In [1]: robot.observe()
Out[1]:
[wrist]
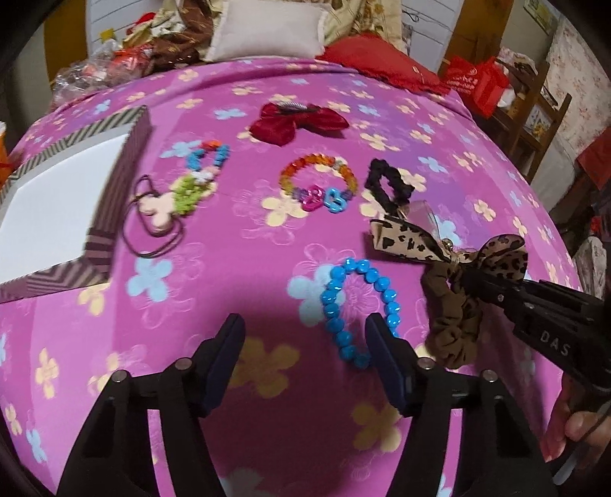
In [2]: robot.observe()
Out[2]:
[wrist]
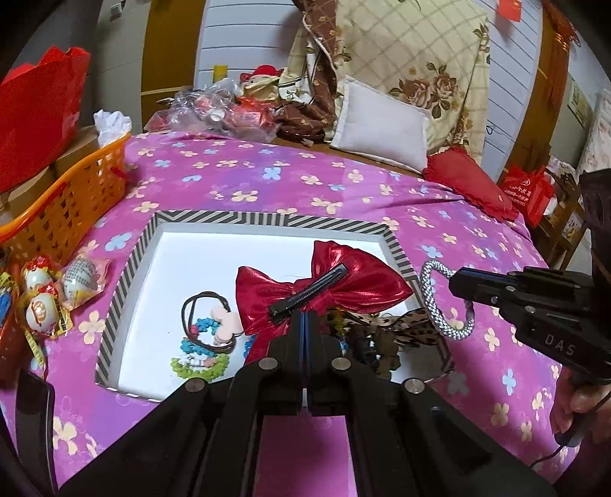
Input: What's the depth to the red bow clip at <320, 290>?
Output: Roughly 5.2 in
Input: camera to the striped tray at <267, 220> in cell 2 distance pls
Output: Roughly 11.7 in
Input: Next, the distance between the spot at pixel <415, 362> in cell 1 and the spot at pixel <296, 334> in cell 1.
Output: Roughly 2.9 in
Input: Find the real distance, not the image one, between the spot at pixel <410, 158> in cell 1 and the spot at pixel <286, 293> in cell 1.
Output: Roughly 9.2 in
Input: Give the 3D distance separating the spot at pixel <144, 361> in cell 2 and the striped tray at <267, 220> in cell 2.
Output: Roughly 8.7 in
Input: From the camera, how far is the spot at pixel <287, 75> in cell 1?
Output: Roughly 14.8 in
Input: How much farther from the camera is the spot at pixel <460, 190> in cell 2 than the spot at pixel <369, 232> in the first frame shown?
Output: 18.9 in
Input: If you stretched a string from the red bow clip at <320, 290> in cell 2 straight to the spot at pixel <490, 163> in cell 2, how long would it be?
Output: Roughly 57.9 in
